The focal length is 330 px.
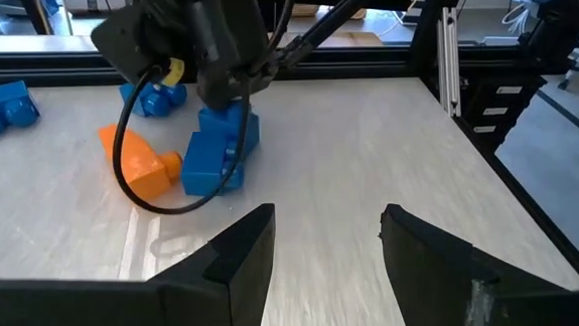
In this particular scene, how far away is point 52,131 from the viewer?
1.254 feet

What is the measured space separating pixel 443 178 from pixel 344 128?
0.130m

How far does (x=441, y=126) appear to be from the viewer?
431mm

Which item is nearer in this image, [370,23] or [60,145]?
[60,145]

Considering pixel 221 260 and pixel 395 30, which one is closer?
pixel 221 260

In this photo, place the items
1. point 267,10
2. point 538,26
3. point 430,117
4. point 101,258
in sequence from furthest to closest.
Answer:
point 267,10, point 538,26, point 430,117, point 101,258

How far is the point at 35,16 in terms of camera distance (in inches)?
68.99

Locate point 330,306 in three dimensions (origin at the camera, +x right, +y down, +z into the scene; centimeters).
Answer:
(3.3, 11.3, 25.7)

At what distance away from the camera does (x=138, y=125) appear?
0.399 m

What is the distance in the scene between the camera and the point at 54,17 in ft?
7.712

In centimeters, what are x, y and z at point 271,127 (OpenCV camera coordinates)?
(-2.3, -4.5, 41.0)

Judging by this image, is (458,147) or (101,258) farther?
(458,147)

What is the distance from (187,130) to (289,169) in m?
0.138

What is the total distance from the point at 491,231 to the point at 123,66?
369 millimetres

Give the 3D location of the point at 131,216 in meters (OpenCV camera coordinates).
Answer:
(-0.149, 0.051, 0.304)

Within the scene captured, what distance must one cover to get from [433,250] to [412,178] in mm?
309

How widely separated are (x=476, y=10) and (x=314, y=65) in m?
3.153

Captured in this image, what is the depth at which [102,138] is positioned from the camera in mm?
344

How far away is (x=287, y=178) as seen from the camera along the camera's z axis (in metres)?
0.350

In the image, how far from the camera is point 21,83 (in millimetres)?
394

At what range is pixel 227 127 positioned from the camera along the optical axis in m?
0.328

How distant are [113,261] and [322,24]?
1.235ft

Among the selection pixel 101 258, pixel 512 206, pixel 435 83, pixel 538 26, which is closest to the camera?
pixel 101 258
